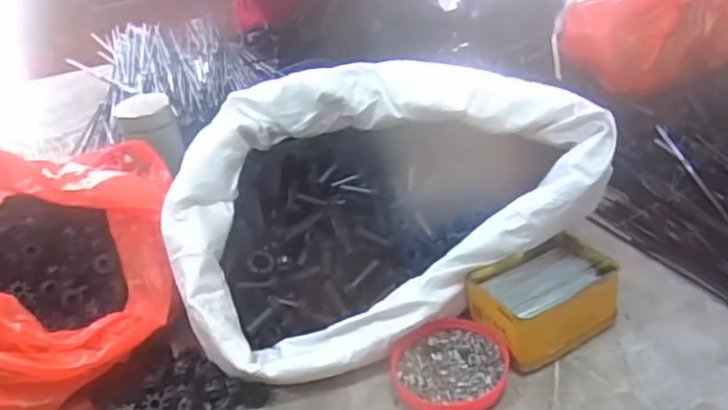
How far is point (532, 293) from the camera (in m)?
0.54
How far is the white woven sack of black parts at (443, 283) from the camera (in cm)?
60.9
